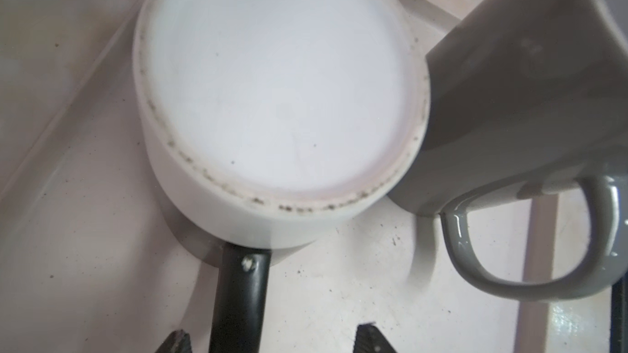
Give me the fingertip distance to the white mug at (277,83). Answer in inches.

Estimated at 2.9 in.

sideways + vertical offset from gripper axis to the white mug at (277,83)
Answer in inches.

Move 0.1 in right and 2.9 in up.

